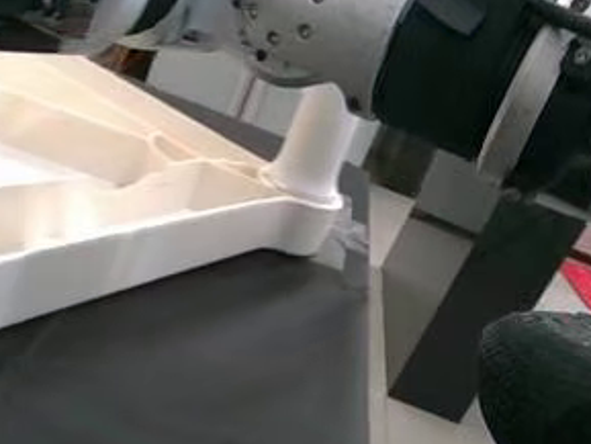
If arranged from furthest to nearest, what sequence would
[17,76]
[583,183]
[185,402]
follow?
[17,76], [185,402], [583,183]

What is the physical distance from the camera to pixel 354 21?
0.270 meters

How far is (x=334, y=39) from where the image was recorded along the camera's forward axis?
27.4cm

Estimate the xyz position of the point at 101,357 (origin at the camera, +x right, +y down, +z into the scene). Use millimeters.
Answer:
(-83, 58, 347)

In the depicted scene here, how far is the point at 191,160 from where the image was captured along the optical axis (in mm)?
510

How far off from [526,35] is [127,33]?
120mm

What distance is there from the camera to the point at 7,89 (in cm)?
49.0

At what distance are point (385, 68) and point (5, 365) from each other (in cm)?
18.1

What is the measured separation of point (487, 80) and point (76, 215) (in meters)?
0.210

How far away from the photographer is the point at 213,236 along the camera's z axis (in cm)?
45.6

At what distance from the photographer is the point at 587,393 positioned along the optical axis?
0.086 m

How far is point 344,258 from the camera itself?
564 millimetres

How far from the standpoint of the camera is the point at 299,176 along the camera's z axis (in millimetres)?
519

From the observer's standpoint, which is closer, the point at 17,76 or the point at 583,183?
the point at 583,183

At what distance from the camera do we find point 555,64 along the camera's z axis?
0.251 metres

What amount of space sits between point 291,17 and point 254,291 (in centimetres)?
21.8

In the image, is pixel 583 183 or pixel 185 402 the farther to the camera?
pixel 185 402

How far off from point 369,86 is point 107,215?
0.183 meters

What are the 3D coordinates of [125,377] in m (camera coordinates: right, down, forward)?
(-0.071, 0.065, 0.342)

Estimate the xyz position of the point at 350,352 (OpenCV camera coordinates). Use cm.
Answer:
(2.8, 6.9, 44.4)

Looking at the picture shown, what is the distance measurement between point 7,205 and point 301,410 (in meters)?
0.158

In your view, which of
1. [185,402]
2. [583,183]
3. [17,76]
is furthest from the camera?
[17,76]
